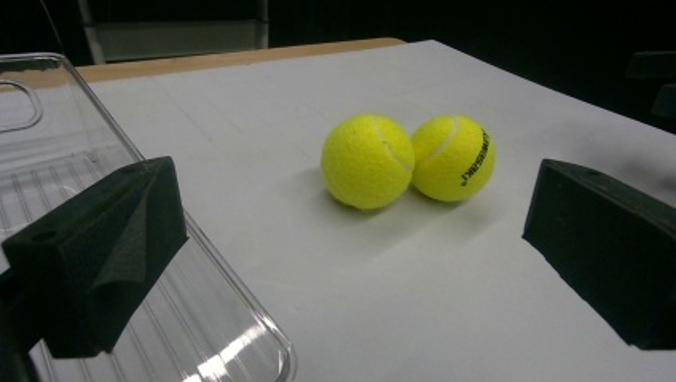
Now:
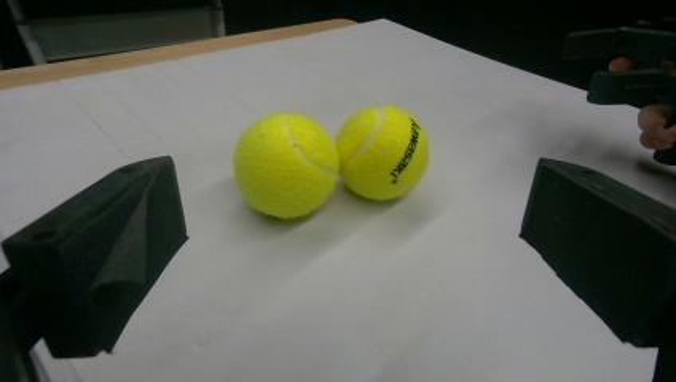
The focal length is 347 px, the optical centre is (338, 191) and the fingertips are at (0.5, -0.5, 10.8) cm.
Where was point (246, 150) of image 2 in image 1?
[338, 143]
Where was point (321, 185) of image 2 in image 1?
[401, 180]
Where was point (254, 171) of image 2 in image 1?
[345, 162]
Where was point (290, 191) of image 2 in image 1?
[376, 183]
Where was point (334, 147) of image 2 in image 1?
[412, 148]
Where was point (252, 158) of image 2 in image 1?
[345, 151]
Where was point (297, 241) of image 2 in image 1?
[370, 230]
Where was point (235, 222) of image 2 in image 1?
[315, 208]
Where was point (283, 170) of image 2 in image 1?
[372, 163]
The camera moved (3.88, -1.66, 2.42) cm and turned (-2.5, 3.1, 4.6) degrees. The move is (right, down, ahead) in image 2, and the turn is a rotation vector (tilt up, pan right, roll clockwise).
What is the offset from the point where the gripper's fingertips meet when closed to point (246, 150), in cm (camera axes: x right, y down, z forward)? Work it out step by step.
Same point in image 1: (338, 143)
Lens distortion: small
Without the rotation = (338, 143) rotated by (2.5, -3.1, -4.6) degrees = (315, 128)
Disparity in x = 315 - 246 = 69 px
Pixels from centre = 315 - 338 = -23 px
Depth = (focal length · move right - pixels from centre · move ahead) / disparity = (347 · 3.88 - (-23) · 2.42) / 69 = (1346.36 - (-55.66)) / 69 = 1402.02 / 69 = 20.3 cm
Right of the camera = (x - centre x) · depth / focal length = (246 - 338) · 20.3 / 347 = -5.4 cm
Down from the camera = (y - centre y) · depth / focal length = (150 - 191) · 20.3 / 347 = -2.4 cm
From the fingertips = (right, down, depth) - fingertips = (-5.4, -2.4, 20.3) - (0.5, -0.5, 10.8) = (-5.9, -1.9, 9.5) cm
Would closing now pinch that exact spot? no
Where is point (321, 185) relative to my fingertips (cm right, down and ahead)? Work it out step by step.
Same point in image 1: (401, 180)
Lens distortion: small
Without the rotation = (401, 180) rotated by (2.5, -3.1, -4.6) degrees = (380, 161)
Disparity in x = 380 - 321 = 59 px
Pixels from centre = 380 - 338 = 42 px
Depth = (focal length · move right - pixels from centre · move ahead) / disparity = (347 · 3.88 - 42 · 2.42) / 59 = (1346.36 - 101.64) / 59 = 1244.72 / 59 = 21.1 cm
Right of the camera = (x - centre x) · depth / focal length = (321 - 338) · 21.1 / 347 = -1.0 cm
Down from the camera = (y - centre y) · depth / focal length = (185 - 191) · 21.1 / 347 = -0.4 cm
From the fingertips = (right, down, depth) - fingertips = (-1.0, -0.4, 21.1) - (0.5, -0.5, 10.8) = (-1.5, 0.1, 10.3) cm
Would closing now pinch that exact spot? no
